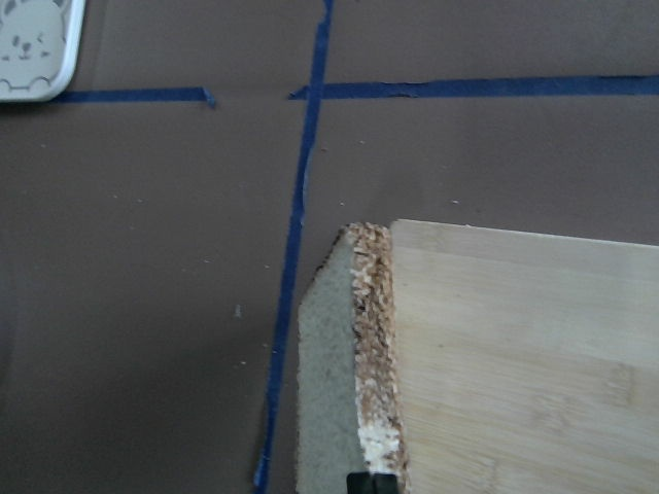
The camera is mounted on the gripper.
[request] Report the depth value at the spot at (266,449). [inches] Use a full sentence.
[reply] Measured from the camera, the spot at (266,449) is 11.4 inches away.
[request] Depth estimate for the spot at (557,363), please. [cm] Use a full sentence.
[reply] The distance between the lens and the spot at (557,363) is 22.3 centimetres.
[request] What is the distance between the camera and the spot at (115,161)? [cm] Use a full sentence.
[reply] The spot at (115,161) appears at a camera distance of 36.7 centimetres.
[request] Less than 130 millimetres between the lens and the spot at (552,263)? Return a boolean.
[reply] false
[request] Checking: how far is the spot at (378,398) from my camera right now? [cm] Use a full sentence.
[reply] Seen from the camera, the spot at (378,398) lies at a depth of 12.6 centimetres.
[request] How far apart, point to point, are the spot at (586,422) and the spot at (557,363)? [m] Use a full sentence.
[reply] The straight-line distance between the spot at (586,422) and the spot at (557,363) is 0.028 metres.
